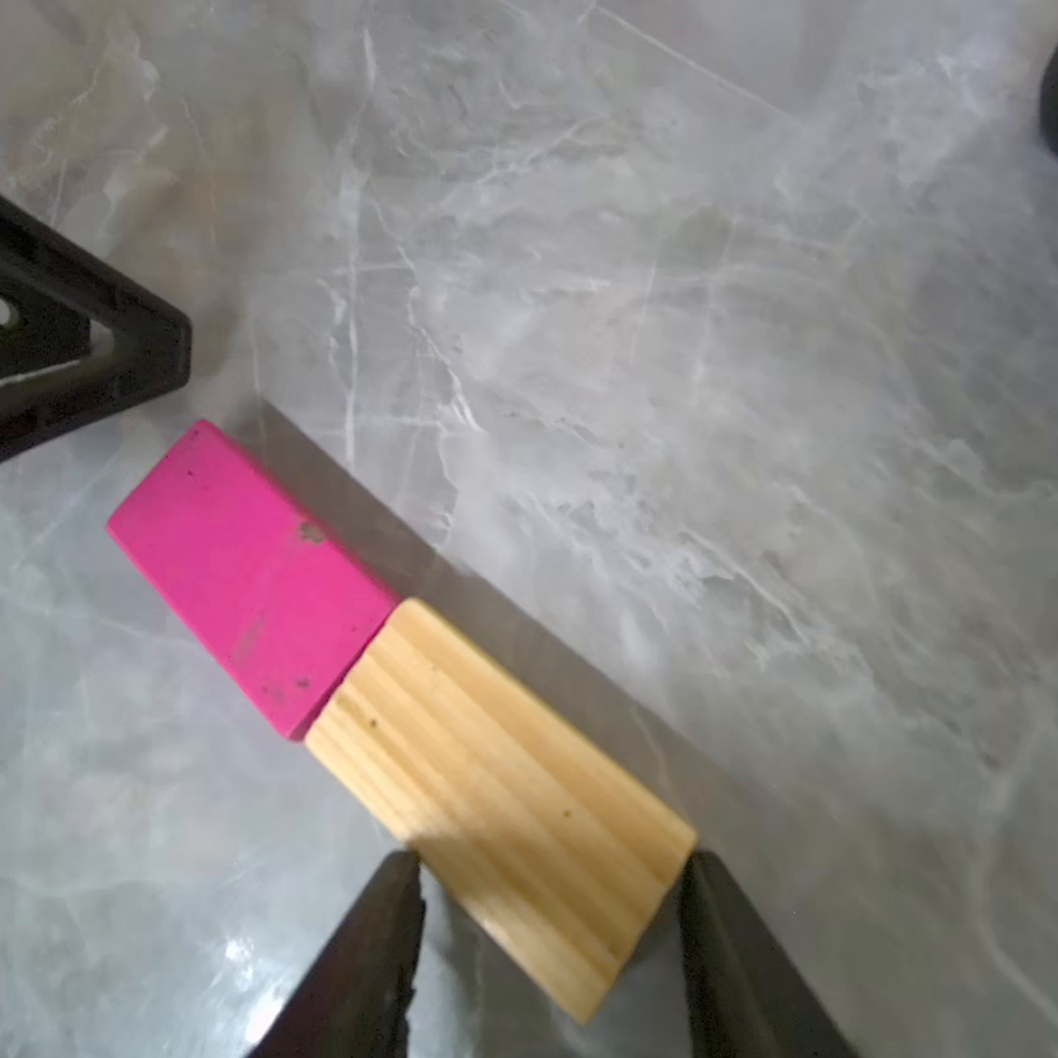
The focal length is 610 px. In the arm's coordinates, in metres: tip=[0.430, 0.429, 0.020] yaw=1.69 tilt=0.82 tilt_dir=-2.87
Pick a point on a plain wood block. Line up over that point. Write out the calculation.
Plain wood block: at (504, 788)
Going straight down, the gripper lands at: (555, 888)
Offset right in the picture ~ -0.006 m
Offset up in the picture ~ 0.014 m
Picture right, in the arm's axes = (cos(yaw), sin(yaw)) = (cos(1.69), sin(1.69)) = (-0.119, 0.993)
Picture up, in the arm's axes = (-sin(yaw), cos(yaw)) = (-0.993, -0.119)
Move = offset right * picture right + offset up * picture up = -0.006 * (-0.119, 0.993) + 0.014 * (-0.993, -0.119) = (-0.013, -0.008) m
Target = tip + move = (0.430, 0.429) + (-0.013, -0.008) = (0.417, 0.421) m
Length of the move = sqrt((-0.013)**2 + (-0.008)**2) = 0.015 m
Lined up before the move (within 0.02 m)? 0.015 < 0.02, so yes
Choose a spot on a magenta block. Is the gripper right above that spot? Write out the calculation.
Magenta block: at (251, 571)
Going straight down, the gripper lands at: (555, 888)
Offset right in the picture ~ -0.056 m
Offset up in the picture ~ 0.048 m
Picture right, in the arm's axes = (cos(yaw), sin(yaw)) = (cos(1.69), sin(1.69)) = (-0.119, 0.993)
Picture up, in the arm's axes = (-sin(yaw), cos(yaw)) = (-0.993, -0.119)
Move = offset right * picture right + offset up * picture up = -0.056 * (-0.119, 0.993) + 0.048 * (-0.993, -0.119) = (-0.041, -0.061) m
Target = tip + move = (0.430, 0.429) + (-0.041, -0.061) = (0.389, 0.368) m
Length of the move = sqrt((-0.041)**2 + (-0.061)**2) = 0.073 m
Lined up (within 0.02 m)? 0.073 >= 0.02, so no
